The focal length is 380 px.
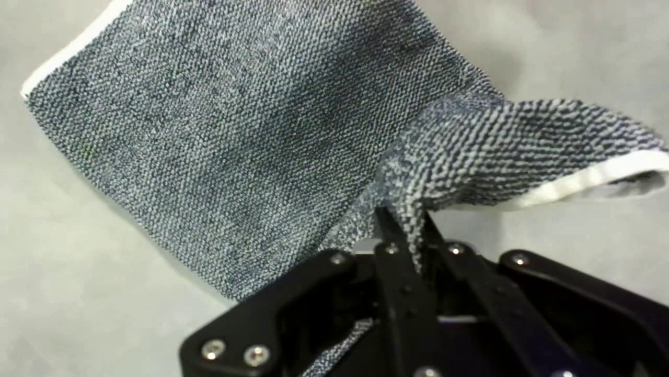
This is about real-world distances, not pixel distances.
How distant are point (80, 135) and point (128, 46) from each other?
7.1 cm

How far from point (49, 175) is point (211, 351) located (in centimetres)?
28.0

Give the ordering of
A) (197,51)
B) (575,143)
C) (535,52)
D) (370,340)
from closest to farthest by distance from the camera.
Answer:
(370,340)
(575,143)
(197,51)
(535,52)

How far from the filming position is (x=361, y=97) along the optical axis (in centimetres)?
27.7

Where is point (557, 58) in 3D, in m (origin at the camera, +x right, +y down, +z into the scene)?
(0.171, -0.102, 0.297)

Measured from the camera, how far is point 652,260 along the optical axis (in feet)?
1.02

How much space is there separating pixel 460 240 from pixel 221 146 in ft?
0.64

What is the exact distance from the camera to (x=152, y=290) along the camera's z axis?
29.9cm

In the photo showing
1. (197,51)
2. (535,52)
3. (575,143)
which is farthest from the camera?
(535,52)

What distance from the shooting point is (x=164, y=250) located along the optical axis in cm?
29.6

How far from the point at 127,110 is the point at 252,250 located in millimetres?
134

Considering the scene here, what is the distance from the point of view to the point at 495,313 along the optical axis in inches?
3.52

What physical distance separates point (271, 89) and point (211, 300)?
16.8cm

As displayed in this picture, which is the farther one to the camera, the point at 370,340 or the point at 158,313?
the point at 158,313

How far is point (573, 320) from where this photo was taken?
10.9 cm

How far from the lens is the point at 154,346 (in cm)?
30.3

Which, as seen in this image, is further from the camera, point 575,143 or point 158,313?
point 158,313

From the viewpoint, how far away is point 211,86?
27.0 cm

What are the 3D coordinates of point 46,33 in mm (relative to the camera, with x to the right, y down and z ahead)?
(-208, -113, 276)

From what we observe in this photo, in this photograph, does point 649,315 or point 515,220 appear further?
point 515,220

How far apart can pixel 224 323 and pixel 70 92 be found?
259 mm

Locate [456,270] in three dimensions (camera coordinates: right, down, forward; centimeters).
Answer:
(3.6, 2.4, 11.4)

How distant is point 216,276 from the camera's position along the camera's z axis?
0.959 ft
